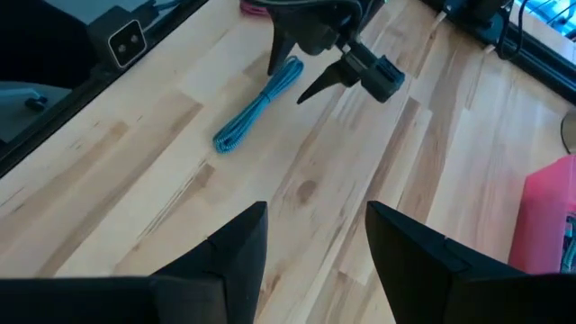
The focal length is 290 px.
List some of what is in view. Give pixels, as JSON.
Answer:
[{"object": "blue cable", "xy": [256, 106]}]

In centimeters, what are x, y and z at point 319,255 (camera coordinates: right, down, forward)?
(2.7, 10.2, 31.9)

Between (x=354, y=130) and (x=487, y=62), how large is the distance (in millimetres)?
329

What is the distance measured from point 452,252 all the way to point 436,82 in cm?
47.1

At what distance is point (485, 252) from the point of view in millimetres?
378

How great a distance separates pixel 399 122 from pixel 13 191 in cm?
44.4

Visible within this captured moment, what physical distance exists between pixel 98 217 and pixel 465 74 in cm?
56.6

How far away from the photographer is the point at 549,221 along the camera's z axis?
0.36 meters

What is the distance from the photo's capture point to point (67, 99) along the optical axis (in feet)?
1.00

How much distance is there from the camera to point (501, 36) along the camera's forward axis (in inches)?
20.63

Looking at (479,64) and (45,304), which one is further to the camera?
(479,64)

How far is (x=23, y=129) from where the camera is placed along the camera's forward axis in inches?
11.21

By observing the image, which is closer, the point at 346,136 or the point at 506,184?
the point at 346,136

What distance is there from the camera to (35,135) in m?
0.28

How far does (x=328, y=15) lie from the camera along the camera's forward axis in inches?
8.89

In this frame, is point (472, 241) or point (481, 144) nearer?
point (472, 241)

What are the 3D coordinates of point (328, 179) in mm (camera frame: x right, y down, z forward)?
(41, 21, 355)

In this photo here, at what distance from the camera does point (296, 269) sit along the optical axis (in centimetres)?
30.8
